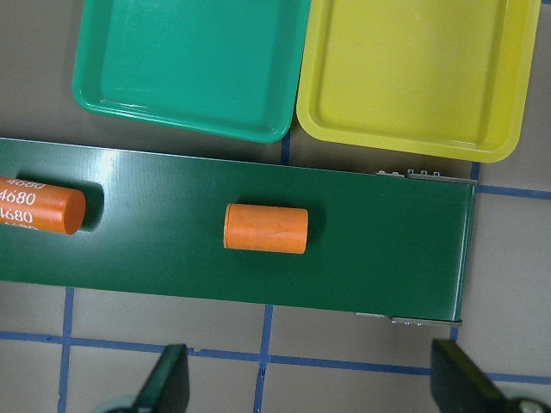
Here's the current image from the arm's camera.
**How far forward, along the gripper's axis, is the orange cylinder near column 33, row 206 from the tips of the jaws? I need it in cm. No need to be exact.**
23 cm

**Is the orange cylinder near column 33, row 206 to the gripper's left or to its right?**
Left

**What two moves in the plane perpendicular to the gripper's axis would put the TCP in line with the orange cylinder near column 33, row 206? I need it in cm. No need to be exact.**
Left: 25 cm, up: 3 cm

